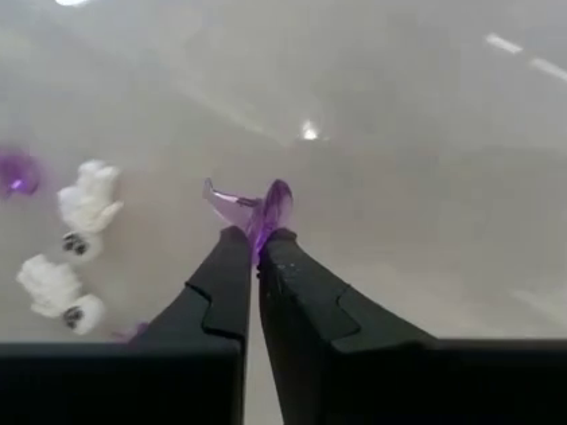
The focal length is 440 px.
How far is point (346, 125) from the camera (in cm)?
12.7
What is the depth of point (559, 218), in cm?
11.4
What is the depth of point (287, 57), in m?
0.129
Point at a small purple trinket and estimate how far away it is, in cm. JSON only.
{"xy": [15, 167], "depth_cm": 16.6}
